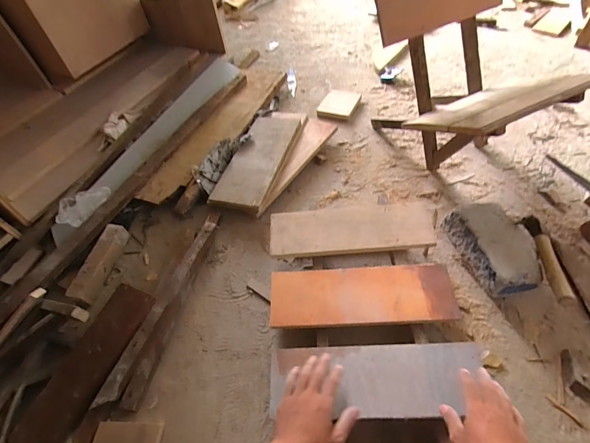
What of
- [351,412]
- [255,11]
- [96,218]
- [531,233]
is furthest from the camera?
[255,11]

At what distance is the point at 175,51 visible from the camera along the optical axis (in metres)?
1.32

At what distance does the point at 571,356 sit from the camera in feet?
1.95

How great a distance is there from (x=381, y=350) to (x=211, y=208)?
0.55 metres

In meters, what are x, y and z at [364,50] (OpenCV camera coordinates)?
(0.276, -0.680, 1.320)

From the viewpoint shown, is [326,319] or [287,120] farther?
[287,120]

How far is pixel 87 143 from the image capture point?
3.329 feet

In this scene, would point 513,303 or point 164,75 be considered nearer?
point 513,303

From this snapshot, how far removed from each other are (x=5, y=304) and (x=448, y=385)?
889mm

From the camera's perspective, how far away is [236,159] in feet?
3.11

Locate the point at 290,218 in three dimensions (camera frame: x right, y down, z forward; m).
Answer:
(-0.011, -0.006, 0.773)

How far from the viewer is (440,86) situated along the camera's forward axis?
3.708ft

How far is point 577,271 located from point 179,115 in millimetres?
1142

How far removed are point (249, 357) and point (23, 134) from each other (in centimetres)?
97.6

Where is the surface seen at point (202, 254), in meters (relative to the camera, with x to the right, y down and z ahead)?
(-0.214, 0.075, 0.773)

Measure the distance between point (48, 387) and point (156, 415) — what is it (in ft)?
0.66

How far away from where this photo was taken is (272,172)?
0.88m

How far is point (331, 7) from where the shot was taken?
5.129 feet

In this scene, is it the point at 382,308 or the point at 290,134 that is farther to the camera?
the point at 290,134

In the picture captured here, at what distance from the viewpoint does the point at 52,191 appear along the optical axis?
93.4cm

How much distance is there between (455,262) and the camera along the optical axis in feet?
2.44

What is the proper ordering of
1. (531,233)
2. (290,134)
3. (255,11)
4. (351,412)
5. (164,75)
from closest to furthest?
(351,412), (531,233), (290,134), (164,75), (255,11)

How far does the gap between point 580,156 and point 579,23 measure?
2.567 ft
